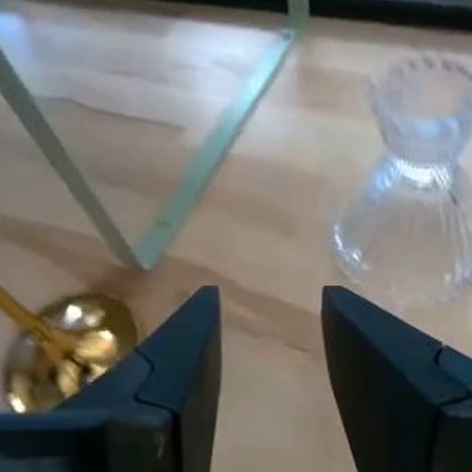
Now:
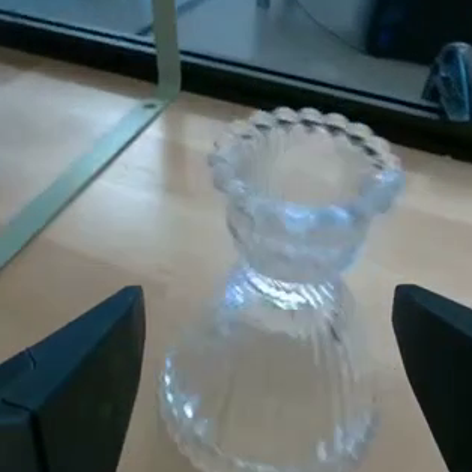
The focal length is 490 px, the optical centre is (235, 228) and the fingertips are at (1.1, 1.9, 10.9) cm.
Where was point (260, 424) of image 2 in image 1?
[404, 262]
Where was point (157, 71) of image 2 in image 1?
[287, 4]
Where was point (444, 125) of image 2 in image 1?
out of view
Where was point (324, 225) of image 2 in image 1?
[443, 131]
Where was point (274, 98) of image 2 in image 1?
[393, 11]
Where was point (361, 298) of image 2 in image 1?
out of view
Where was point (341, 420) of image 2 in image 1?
[460, 258]
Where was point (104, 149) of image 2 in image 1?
[257, 80]
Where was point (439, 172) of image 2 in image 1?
out of view
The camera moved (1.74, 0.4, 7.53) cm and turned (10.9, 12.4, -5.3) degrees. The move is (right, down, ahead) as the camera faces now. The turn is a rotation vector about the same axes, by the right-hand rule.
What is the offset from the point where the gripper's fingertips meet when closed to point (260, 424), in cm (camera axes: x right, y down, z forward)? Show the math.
Same point in image 1: (404, 262)
Lens distortion: small
Corrected for the turn = (404, 262) rotated by (-10.9, -12.4, 5.3) degrees = (287, 365)
Disparity in y = 365 − 424 = -59 px
Pixels from centre = 365 − 228 = 137 px
Depth = (focal length × move down − pixels from centre × move ahead) ÷ disparity = (490 × 0.4 − 137 × 7.53) ÷ (-59) = (196 − 1031.61) ÷ (-59) = -835.61 ÷ (-59) = 14.2 cm
Right of the camera = (x − centre x) × depth ÷ focal length = (260 − 235) × 14.2 ÷ 490 = 0.7 cm
Down from the camera = (y − centre y) × depth ÷ focal length = (424 − 228) × 14.2 ÷ 490 = 5.7 cm
Offset = (right, down, depth) − fingertips = (0.7, 5.7, 14.2) − (1.1, 1.9, 10.9) = (-0.4, 3.8, 3.3) cm
Is that point where the fingertips would close? no
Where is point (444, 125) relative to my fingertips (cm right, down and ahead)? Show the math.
Same point in image 1: out of view, so can't triangulate
Depth by eye ≈ 25.1 cm
Right of the camera = (x − centre x) × depth ÷ focal length = (444 − 235) × 25.1 ÷ 490 = 10.7 cm
Down from the camera = (y − centre y) × depth ÷ focal length = (125 − 228) × 25.1 ÷ 490 = -5.3 cm
Offset = (right, down, depth) − fingertips = (10.7, -5.3, 25.1) − (1.1, 1.9, 10.9) = (9.6, -7.2, 14.2) cm
Is that point where the fingertips would close? no
